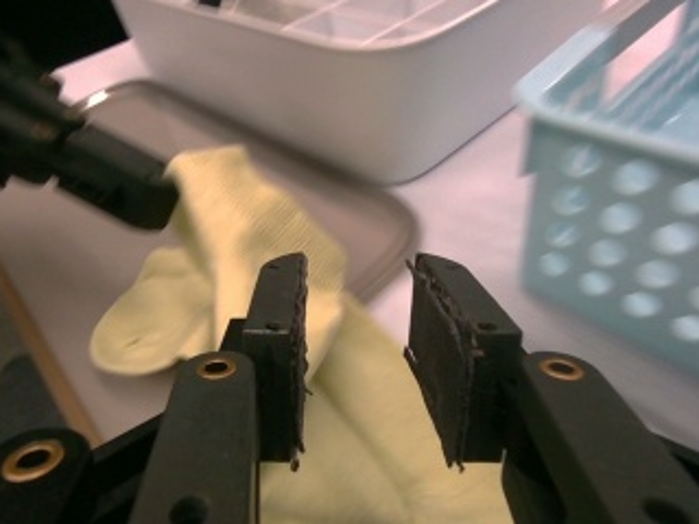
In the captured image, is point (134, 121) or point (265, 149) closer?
point (265, 149)

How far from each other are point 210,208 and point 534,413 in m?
0.119

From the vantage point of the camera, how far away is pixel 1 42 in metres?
0.173

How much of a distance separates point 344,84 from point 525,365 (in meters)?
0.179

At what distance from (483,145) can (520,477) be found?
0.232 m

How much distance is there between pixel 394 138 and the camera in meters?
0.231

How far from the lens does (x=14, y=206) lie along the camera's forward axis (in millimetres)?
283

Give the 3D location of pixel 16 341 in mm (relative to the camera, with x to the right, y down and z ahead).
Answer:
(-153, 37, 207)

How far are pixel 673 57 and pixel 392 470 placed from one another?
225mm

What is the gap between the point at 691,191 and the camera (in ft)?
0.418

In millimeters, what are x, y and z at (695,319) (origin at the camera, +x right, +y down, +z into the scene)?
(105, 18, 151)

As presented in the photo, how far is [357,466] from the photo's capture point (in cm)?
14.7

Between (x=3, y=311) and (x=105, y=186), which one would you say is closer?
(x=105, y=186)

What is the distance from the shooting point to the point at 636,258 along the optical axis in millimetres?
152

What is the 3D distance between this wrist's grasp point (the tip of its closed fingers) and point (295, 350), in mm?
39

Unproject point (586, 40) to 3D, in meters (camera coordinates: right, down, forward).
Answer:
(0.082, -0.077, 0.170)

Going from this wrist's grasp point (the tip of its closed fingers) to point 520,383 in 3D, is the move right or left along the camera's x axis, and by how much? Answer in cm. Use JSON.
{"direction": "right", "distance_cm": 2.4}

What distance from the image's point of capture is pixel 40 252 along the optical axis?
0.819 feet

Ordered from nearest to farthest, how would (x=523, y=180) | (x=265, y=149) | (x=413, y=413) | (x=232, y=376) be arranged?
(x=232, y=376) < (x=413, y=413) < (x=523, y=180) < (x=265, y=149)

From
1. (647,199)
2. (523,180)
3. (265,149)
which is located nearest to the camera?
(647,199)

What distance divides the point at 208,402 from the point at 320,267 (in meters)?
0.110

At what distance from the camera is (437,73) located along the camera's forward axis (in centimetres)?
21.4

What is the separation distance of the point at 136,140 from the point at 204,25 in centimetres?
9.8

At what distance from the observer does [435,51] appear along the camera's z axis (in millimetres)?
205

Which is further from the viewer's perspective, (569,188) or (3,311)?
(3,311)

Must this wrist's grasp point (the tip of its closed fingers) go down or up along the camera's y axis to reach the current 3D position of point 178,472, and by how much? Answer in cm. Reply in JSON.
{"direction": "down", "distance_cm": 1.6}

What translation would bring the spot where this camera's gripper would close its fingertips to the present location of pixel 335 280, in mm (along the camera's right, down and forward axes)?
(-6, 0, 59)
